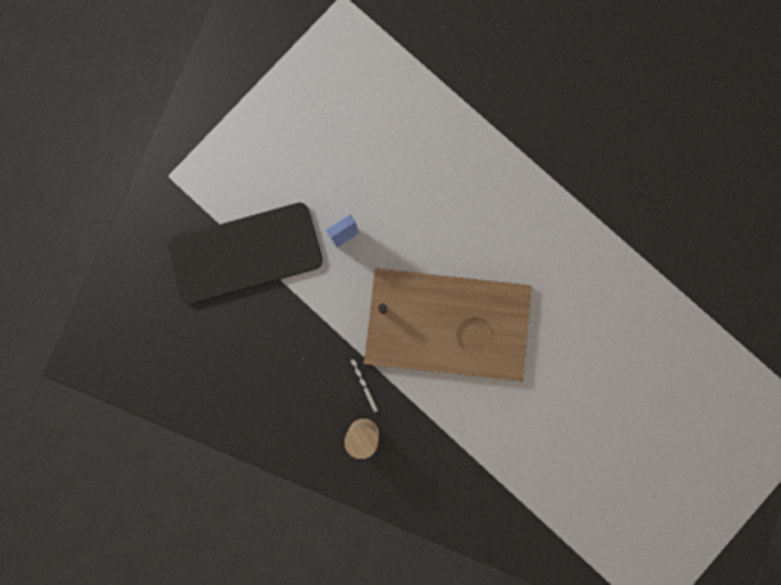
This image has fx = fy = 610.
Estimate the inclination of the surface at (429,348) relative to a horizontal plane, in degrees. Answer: 0
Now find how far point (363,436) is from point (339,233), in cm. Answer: 19.8
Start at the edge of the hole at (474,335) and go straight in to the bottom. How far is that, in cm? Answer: 0.5
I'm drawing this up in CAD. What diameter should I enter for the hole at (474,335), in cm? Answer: 3.8
